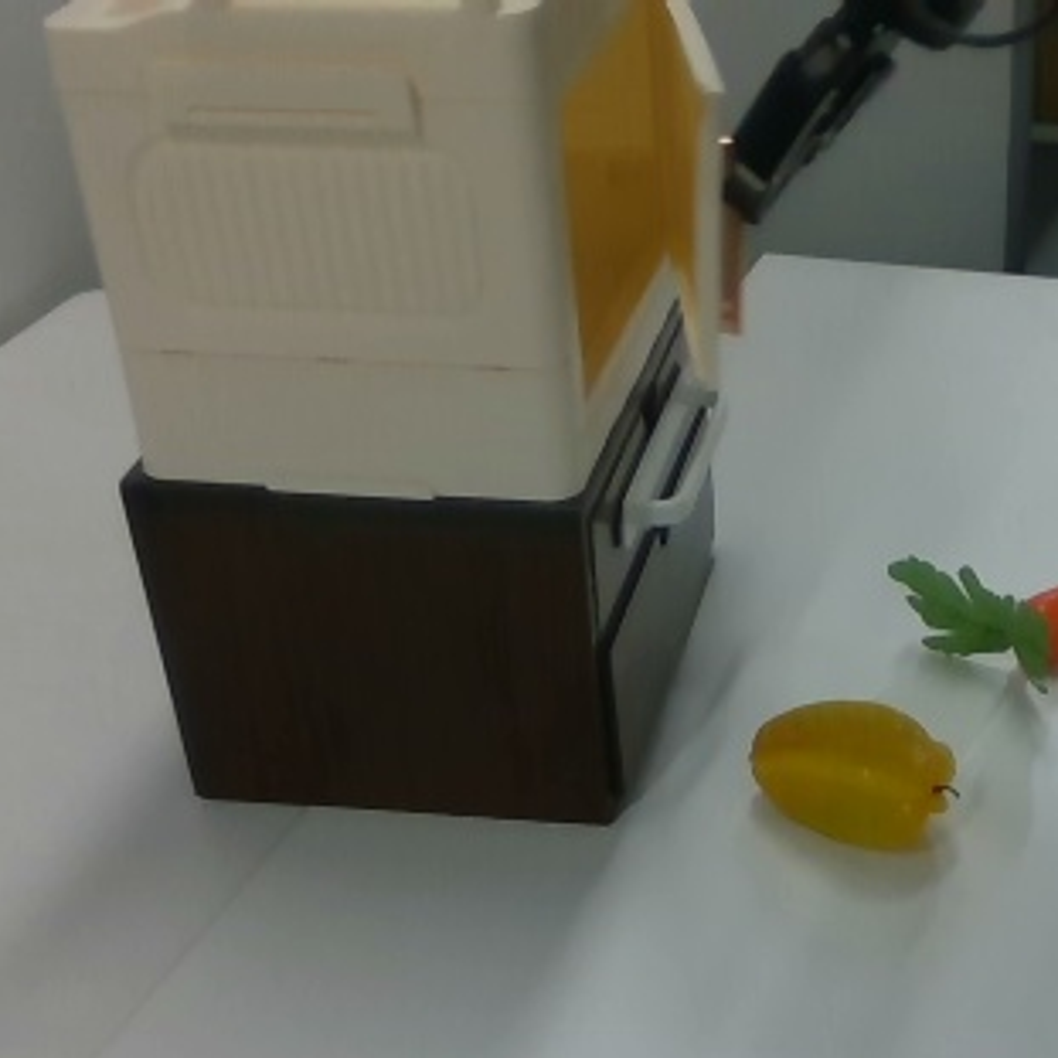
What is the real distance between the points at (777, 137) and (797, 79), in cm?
4.4
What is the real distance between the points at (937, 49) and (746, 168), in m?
0.110
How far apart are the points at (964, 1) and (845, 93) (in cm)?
7.1
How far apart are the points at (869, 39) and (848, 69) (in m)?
0.017
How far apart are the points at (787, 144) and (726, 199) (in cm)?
5.7
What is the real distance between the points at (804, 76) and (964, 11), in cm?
8.4
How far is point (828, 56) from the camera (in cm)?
97.2
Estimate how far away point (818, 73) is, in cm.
96.6
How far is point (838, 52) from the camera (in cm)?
97.5
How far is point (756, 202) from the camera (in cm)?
104.5
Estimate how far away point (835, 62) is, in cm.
97.7
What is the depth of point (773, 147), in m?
1.006
